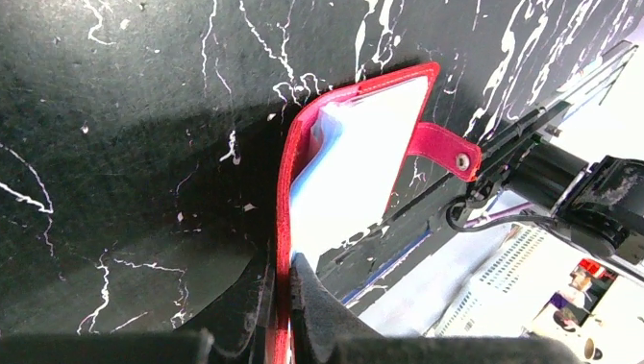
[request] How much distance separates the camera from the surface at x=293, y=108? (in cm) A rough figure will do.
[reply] About 16 cm
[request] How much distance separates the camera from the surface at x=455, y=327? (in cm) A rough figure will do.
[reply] About 84 cm
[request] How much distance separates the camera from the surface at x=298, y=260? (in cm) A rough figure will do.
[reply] About 12 cm
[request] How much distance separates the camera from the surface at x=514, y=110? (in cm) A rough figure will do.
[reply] About 38 cm
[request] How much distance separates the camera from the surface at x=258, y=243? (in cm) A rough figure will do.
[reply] About 20 cm
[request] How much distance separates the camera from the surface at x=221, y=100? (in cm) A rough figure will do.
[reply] About 14 cm
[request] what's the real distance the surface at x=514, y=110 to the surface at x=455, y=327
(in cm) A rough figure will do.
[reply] About 58 cm
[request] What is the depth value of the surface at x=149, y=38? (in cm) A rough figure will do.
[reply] About 11 cm
